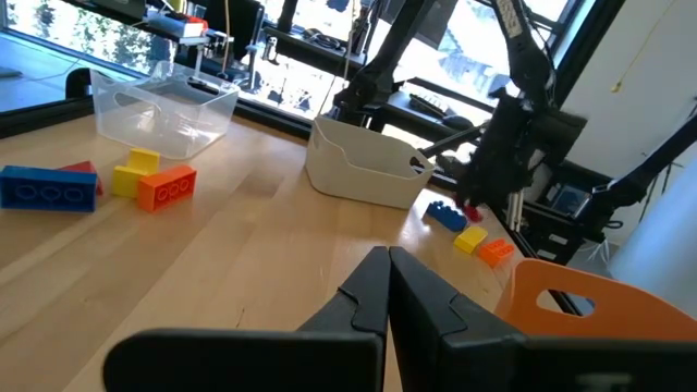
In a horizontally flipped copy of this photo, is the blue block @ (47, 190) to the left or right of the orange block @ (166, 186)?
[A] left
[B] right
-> [B]
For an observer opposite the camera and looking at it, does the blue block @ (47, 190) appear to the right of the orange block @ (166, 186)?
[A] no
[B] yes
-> [B]
